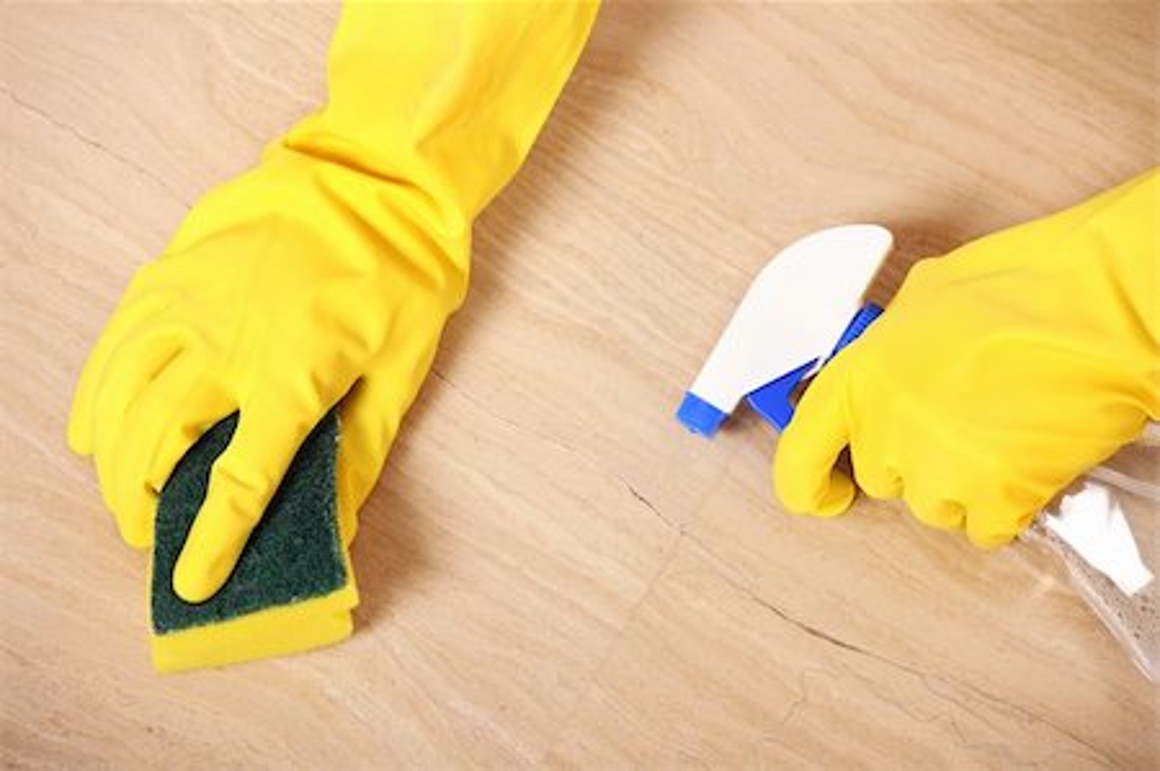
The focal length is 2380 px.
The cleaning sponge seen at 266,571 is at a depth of 84.1 cm.
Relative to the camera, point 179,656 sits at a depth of 85.5 cm.
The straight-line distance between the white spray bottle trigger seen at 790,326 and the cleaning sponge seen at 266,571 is 21.6 cm.
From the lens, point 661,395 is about 91.0 cm away.
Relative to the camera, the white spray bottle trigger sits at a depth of 89.6 cm.
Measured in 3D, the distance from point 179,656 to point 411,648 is 8.5 cm.
